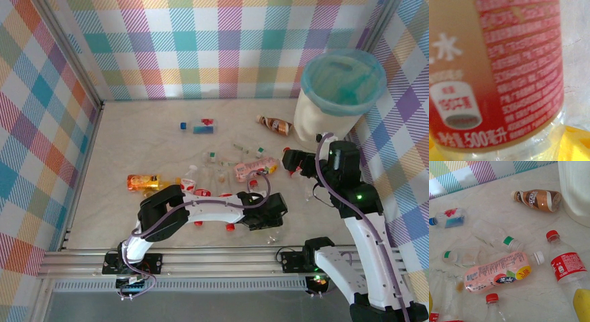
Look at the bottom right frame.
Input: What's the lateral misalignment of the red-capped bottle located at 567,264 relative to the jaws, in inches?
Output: 5.3 inches to the right.
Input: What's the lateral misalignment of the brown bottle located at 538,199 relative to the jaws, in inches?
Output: 4.1 inches to the right.
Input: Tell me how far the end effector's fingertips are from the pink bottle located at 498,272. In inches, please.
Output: 9.6 inches.
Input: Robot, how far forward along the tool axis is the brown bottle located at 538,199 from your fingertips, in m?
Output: 0.347 metres.
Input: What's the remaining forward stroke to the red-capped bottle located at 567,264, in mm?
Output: 174 millimetres.
